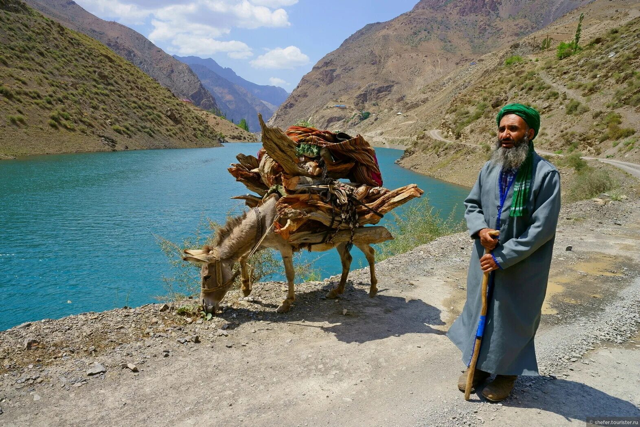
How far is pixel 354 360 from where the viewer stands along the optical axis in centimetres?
439

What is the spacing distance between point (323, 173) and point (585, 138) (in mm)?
28282

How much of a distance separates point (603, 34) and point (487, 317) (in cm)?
5100

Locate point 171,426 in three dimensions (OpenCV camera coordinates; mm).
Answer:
(-1247, 1788, 3295)

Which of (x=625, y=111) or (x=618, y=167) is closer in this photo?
(x=618, y=167)

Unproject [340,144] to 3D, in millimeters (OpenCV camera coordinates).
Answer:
(293, -1003, 5695)

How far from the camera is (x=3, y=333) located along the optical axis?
4.55m

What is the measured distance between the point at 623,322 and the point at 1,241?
17.3m

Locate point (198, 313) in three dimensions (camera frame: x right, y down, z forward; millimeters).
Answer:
(-1699, 1398, 5461)

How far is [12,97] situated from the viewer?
1517 inches

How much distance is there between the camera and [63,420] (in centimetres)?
331

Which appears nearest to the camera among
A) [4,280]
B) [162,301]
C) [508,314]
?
[508,314]

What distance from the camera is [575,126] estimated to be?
2888 centimetres

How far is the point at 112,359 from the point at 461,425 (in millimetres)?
3549

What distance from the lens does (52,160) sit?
34438mm

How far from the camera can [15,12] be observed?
5191 centimetres

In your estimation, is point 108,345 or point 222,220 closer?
point 108,345

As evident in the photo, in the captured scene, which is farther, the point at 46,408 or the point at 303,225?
the point at 303,225

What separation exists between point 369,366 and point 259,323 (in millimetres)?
1742

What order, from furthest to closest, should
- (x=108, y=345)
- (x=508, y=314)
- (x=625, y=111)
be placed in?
(x=625, y=111) → (x=108, y=345) → (x=508, y=314)

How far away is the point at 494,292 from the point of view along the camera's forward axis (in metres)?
3.42

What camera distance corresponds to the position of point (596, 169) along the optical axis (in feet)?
63.6

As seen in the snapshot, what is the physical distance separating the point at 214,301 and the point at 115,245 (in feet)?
35.3
